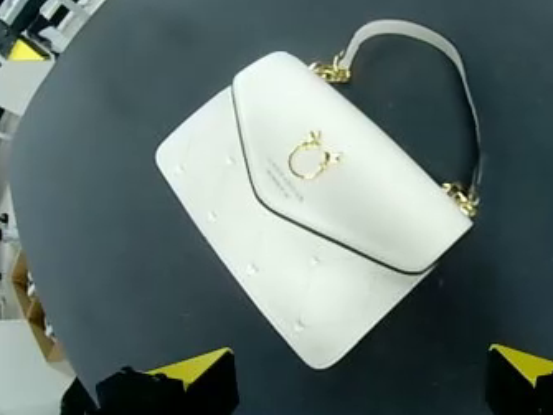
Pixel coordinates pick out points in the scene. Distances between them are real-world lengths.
### Distance between the spot at pixel 509,43 and the spot at pixel 385,300 please
around 251 mm

### what is distance of the bag at 316,200 to the camera
around 204 mm

### What's the depth of the spot at pixel 519,301 in this frame?
around 199 mm

